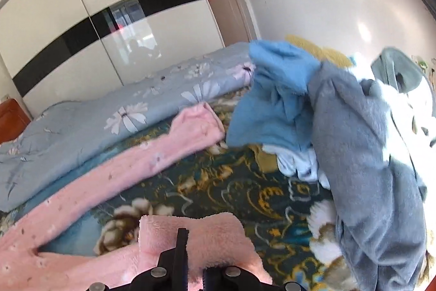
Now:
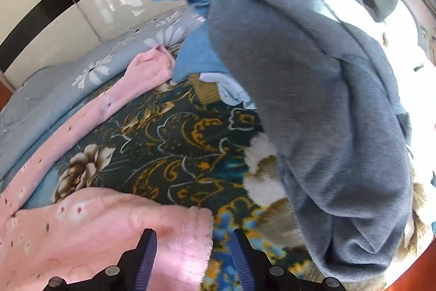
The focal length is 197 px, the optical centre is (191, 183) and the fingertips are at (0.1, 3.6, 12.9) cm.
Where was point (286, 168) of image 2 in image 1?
[346, 234]
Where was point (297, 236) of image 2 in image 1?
[351, 283]
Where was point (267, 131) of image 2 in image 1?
[338, 207]
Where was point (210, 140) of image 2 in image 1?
[276, 209]
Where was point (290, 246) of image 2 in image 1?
[347, 290]
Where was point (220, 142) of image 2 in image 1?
[285, 211]
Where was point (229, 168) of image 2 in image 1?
[297, 235]
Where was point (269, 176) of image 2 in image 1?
[328, 239]
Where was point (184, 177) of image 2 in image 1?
[259, 242]
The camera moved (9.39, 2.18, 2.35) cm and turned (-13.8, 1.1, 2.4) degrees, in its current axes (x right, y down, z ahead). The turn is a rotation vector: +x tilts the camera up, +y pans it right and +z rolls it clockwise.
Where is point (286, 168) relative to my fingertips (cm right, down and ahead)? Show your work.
Same point in image 1: (346, 234)
Lens distortion: too large to triangulate
Estimated depth ≈ 16.0 cm
Right of the camera ≈ 8.4 cm
Down from the camera ≈ -1.4 cm
From the fingertips = (right, down, depth) - fingertips = (8.4, -1.4, 16.0) - (0.1, 3.6, 12.9) = (8.3, -5.0, 3.1) cm
Would the fingertips close on that exact spot? no
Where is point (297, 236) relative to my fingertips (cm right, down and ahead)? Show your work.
Same point in image 1: (351, 283)
Lens distortion: too large to triangulate
Estimated depth ≈ 15.4 cm
Right of the camera ≈ 9.5 cm
Down from the camera ≈ 4.8 cm
From the fingertips = (right, down, depth) - fingertips = (9.5, 4.8, 15.4) - (0.1, 3.6, 12.9) = (9.4, 1.2, 2.5) cm
Would the fingertips close on that exact spot? no
